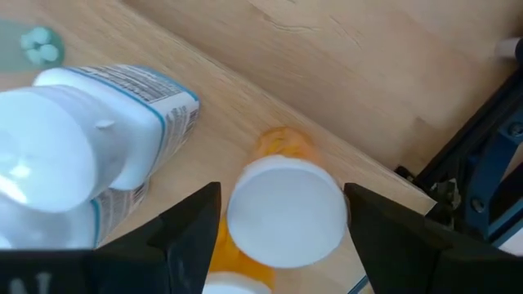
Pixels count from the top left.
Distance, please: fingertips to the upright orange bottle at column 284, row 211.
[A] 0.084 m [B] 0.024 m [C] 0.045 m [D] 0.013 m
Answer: D
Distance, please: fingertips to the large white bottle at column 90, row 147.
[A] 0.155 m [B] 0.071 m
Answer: B
